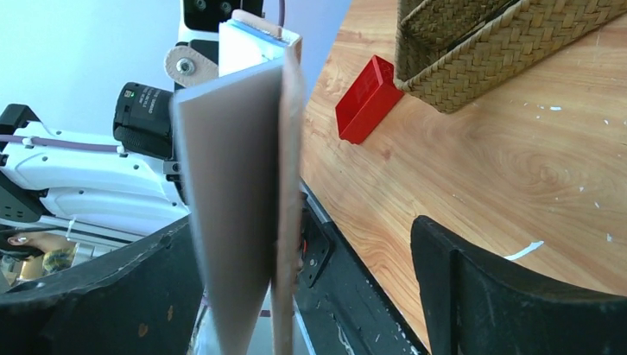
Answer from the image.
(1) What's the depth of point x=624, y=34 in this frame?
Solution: Approx. 9.1 inches
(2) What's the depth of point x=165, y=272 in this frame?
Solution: Approx. 4.2 inches
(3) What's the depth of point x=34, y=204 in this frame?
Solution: Approx. 17.5 inches
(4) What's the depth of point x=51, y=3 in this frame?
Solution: Approx. 24.6 inches
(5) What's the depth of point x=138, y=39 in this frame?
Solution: Approx. 26.5 inches
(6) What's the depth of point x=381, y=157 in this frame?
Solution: Approx. 17.5 inches
